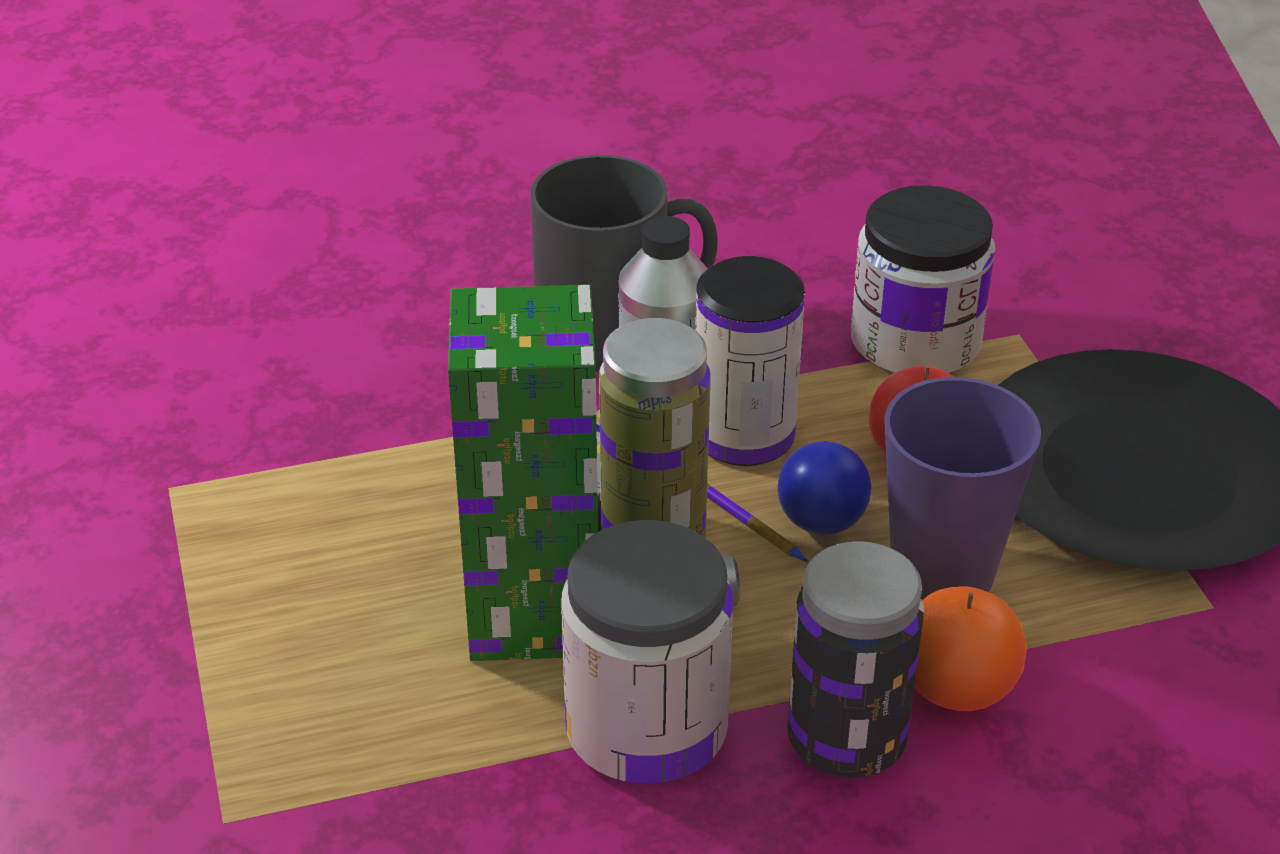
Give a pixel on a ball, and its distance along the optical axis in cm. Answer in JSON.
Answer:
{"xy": [824, 488], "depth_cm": 119.3}

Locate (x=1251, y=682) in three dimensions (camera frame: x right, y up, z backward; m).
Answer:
(0.346, -0.144, -1.138)

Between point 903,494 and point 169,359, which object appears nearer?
point 903,494

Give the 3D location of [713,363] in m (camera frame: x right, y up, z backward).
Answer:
(0.045, 0.039, -1.232)

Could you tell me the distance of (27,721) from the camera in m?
1.11

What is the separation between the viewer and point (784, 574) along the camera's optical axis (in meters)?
1.20

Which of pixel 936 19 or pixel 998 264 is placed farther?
pixel 936 19

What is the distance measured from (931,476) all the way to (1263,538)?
0.24 meters

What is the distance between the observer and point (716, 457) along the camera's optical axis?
1277 mm

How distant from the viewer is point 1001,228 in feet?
4.87

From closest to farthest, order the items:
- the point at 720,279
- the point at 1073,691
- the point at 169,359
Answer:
the point at 1073,691 < the point at 720,279 < the point at 169,359

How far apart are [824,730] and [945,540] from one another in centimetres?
14.6

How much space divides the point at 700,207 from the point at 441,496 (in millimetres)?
263

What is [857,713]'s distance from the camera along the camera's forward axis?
1.04 metres

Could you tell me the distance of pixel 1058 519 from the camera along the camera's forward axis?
4.016ft

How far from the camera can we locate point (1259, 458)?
127.1 cm

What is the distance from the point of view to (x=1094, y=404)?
1.32 m

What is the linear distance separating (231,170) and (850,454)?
23.34 inches
